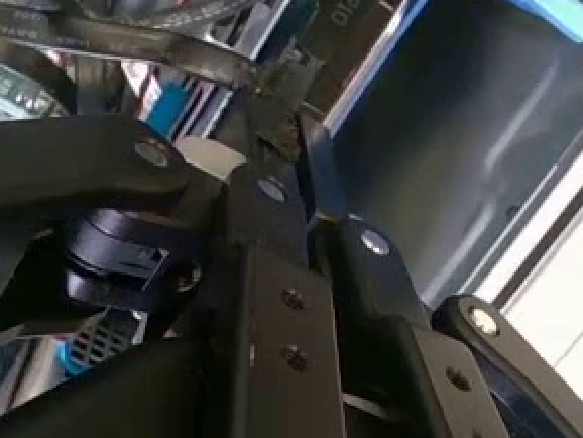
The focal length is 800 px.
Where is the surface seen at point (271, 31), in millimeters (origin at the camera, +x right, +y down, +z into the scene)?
(-5, -42, 177)

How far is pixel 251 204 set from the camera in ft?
0.373

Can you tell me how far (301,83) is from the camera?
165 millimetres

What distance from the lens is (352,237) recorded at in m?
0.124

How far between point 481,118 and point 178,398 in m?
0.166

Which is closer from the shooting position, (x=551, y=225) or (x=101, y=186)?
(x=101, y=186)

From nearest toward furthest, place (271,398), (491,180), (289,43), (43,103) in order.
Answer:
(271,398) < (289,43) < (491,180) < (43,103)

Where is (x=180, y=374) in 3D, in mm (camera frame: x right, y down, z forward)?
(-12, 16, 85)

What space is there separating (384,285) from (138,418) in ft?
0.160

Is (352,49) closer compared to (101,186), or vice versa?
(101,186)

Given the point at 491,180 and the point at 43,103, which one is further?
the point at 43,103

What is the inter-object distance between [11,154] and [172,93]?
14.4 cm

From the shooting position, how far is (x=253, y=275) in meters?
0.093

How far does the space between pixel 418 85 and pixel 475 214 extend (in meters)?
0.085

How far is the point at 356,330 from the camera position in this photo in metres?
0.108

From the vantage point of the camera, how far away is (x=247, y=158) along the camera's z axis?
5.04 inches

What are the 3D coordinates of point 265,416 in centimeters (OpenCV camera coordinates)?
(-0.2, 1.8, 7.4)

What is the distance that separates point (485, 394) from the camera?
0.095 m

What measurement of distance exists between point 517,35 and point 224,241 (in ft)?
0.517

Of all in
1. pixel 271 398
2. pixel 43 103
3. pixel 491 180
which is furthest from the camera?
pixel 43 103

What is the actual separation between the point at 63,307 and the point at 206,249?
20 millimetres

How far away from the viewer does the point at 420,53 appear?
28.8 centimetres

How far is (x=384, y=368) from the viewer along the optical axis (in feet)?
0.328
